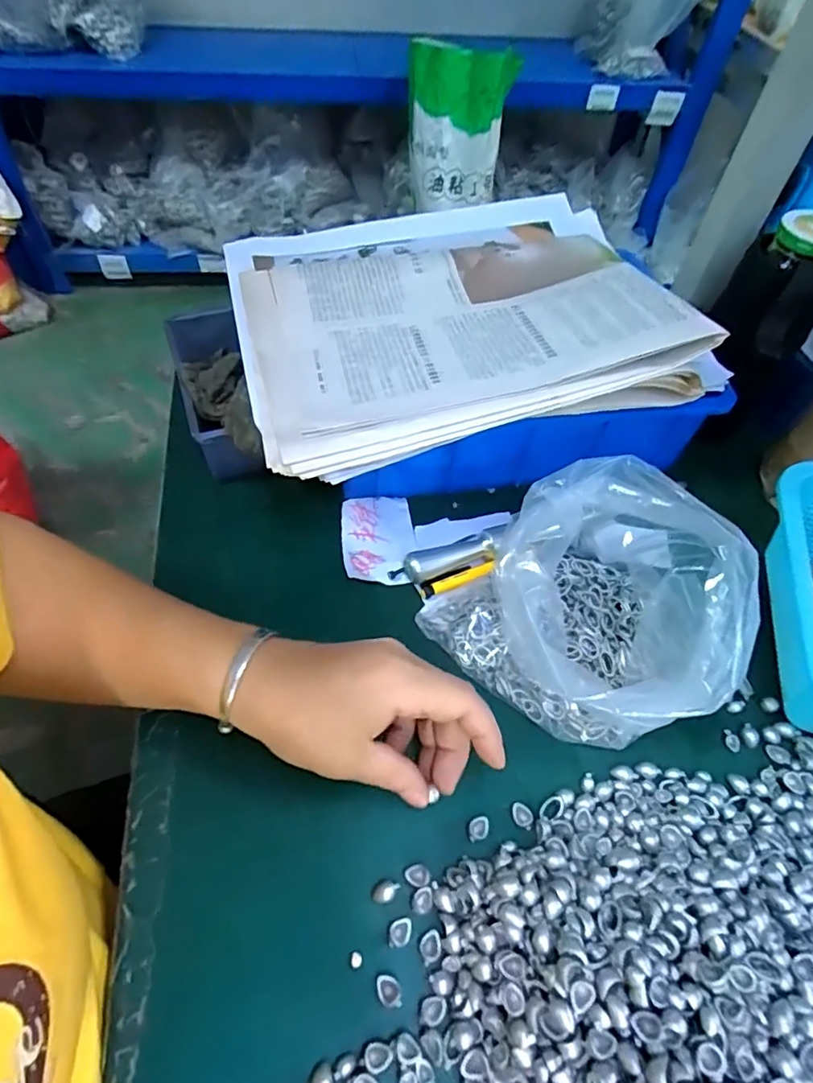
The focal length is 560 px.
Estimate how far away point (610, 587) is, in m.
0.290
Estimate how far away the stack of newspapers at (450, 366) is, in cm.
39.9
